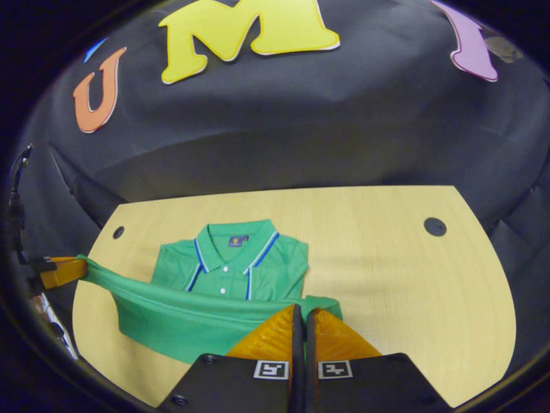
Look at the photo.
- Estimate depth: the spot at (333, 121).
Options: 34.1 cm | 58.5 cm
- 34.1 cm
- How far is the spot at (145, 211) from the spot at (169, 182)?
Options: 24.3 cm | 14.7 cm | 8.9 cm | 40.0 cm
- 14.7 cm
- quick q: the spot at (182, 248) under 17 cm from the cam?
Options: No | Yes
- No
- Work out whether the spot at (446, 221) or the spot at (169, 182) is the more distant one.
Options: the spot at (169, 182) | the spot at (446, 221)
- the spot at (169, 182)
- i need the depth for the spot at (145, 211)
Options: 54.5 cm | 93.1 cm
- 54.5 cm
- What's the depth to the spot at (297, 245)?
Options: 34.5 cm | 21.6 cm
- 34.5 cm
